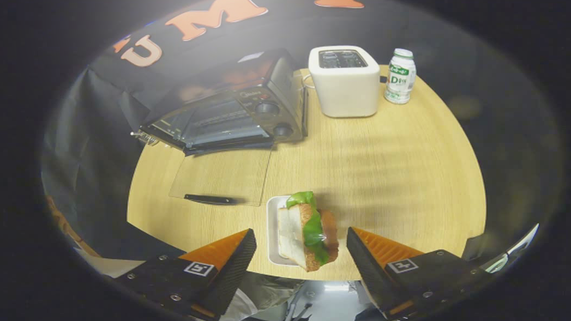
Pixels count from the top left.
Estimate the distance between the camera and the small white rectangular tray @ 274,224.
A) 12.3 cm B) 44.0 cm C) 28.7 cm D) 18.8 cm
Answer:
C)
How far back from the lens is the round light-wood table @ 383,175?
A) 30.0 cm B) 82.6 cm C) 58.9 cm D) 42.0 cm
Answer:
A)
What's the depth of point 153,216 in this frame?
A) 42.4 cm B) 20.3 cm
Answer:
A)
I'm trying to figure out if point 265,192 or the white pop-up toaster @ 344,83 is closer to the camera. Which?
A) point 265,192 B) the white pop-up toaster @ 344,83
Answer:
B)
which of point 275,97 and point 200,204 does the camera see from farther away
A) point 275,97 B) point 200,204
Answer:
B)
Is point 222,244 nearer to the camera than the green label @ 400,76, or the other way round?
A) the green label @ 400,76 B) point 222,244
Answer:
B)
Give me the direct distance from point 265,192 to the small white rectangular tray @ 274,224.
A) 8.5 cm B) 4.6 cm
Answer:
A)
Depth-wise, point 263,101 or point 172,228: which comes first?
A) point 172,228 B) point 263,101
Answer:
B)
